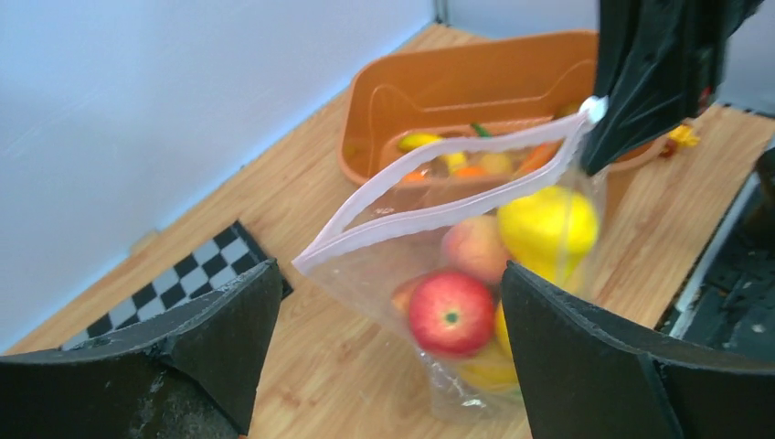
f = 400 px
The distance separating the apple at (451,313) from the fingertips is 6.9 inches.
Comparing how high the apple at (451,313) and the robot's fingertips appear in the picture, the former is lower.
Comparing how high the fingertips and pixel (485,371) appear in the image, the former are higher.
